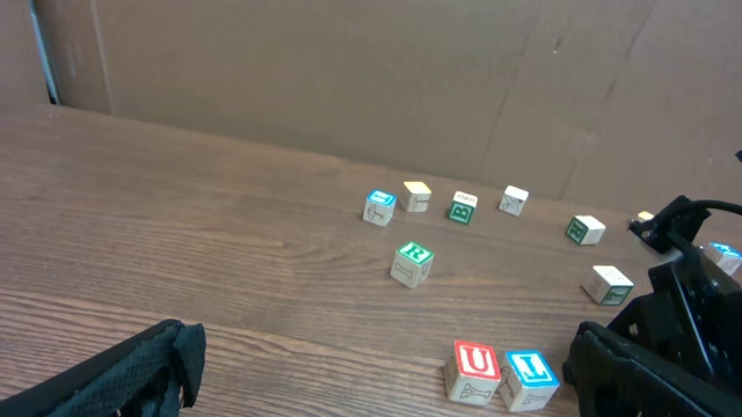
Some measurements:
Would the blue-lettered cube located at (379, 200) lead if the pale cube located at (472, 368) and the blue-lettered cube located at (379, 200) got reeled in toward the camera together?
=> No.
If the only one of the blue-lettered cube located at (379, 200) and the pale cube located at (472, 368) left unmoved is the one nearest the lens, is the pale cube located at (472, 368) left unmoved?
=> Yes.
